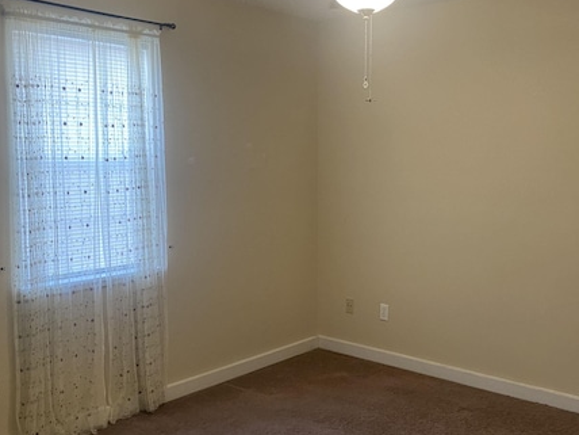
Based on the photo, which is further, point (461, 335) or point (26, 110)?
point (461, 335)

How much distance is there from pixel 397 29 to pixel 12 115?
2403 millimetres

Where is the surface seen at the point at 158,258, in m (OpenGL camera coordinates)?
(-0.75, -0.24, -3.67)

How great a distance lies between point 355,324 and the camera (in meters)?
4.60

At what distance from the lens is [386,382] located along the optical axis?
13.3 ft

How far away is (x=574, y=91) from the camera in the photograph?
340 centimetres

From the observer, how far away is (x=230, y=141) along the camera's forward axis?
409 cm

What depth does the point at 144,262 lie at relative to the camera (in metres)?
3.61

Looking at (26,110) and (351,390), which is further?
(351,390)

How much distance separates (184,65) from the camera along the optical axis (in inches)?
149

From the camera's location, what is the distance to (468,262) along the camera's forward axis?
3920mm

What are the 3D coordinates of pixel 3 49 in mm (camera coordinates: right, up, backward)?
(-1324, 778, -3056)

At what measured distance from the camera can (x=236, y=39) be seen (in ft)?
13.4

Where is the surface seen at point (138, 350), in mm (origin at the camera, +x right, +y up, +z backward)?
(-850, -753, -3612)

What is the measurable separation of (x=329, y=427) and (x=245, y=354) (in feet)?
3.48

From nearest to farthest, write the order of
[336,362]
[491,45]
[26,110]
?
[26,110]
[491,45]
[336,362]

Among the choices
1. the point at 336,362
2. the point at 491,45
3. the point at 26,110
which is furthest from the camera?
the point at 336,362

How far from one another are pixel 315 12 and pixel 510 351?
2.59m

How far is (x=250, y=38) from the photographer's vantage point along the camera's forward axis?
4.17 m

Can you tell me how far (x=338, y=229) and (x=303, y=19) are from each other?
1.53 meters

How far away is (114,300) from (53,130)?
3.11 ft

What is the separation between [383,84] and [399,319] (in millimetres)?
1621
